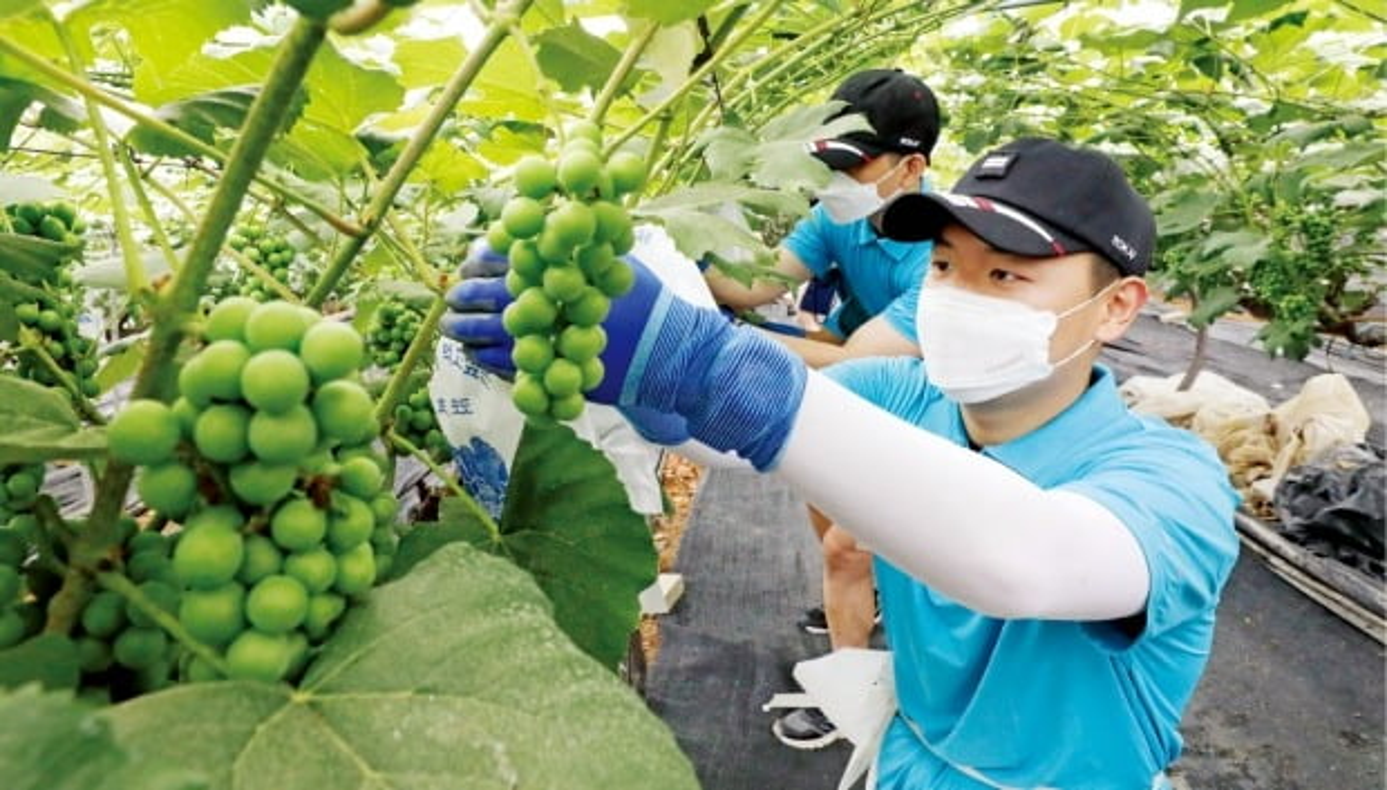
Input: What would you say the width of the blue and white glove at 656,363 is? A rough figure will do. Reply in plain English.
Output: Approximately 10 centimeters.
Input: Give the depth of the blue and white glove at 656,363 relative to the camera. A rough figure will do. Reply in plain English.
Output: 87 centimeters, roughly.
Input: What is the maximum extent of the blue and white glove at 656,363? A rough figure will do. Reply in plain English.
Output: It's about 27 centimeters long.
